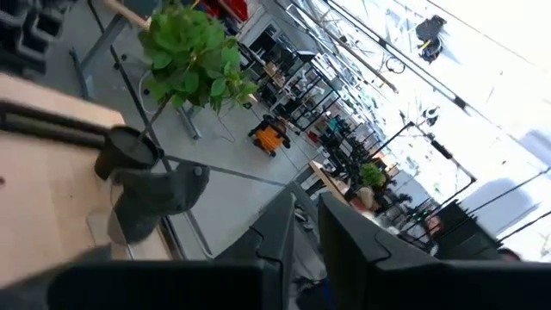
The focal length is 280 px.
**Question:** If the camera were level and pointing due south, would the hat @ <155, 194> be toward the east or west?
A. east
B. west
**Answer:** A

**Question:** Which side of the plant @ <194, 52> do I put my fingers on to slide it farther from the gripper, left or right, in the camera view?
A. right
B. left
**Answer:** A

